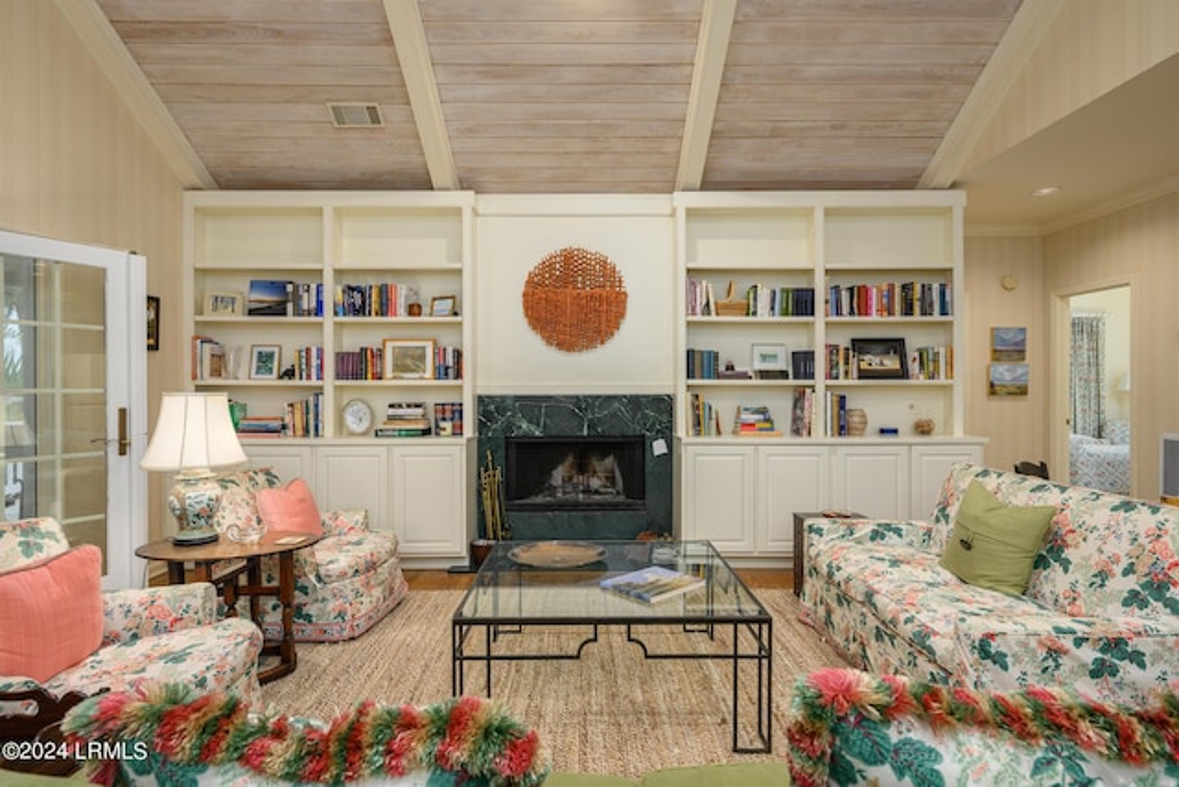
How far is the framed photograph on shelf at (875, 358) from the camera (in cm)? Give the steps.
Edges: (852, 357), (907, 357)
Real span ≈ 38.1 cm
Span in pixels = 907 - 852 = 55 px
Focal length ≈ 680 px
Distance from the camera = focal length × real span / span in pixels = 680 × 38.1 / 55 = 471.1 cm
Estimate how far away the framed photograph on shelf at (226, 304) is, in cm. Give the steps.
Edges: (205, 305), (242, 305)
Real span ≈ 25.9 cm
Span in pixels = 242 - 205 = 37 px
Distance from the camera = focal length × real span / span in pixels = 680 × 25.9 / 37 = 476.0 cm
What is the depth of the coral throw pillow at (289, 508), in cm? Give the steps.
Edges: (257, 508), (317, 508)
Real span ≈ 29.3 cm
Span in pixels = 317 - 257 = 60 px
Distance from the camera = focal length × real span / span in pixels = 680 × 29.3 / 60 = 332.1 cm
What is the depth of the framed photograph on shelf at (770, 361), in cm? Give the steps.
Edges: (751, 361), (789, 361)
Real span ≈ 27.5 cm
Span in pixels = 789 - 751 = 38 px
Distance from the camera = focal length × real span / span in pixels = 680 × 27.5 / 38 = 492.1 cm
